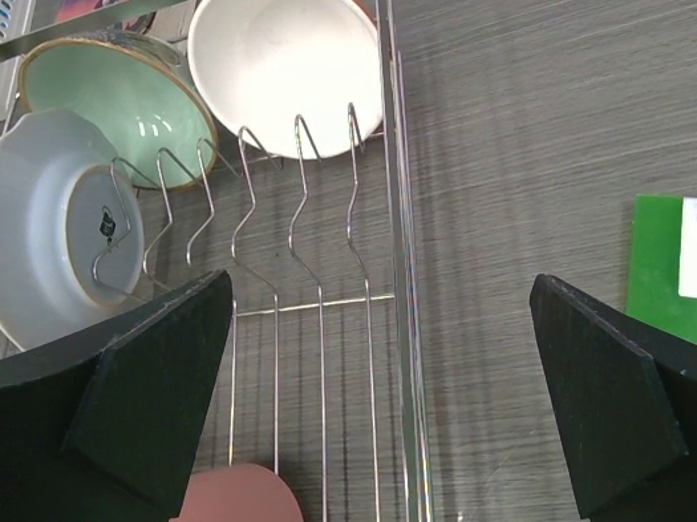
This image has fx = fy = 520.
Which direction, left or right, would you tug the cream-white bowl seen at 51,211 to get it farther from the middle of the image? left
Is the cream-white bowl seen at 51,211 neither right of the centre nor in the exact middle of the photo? yes
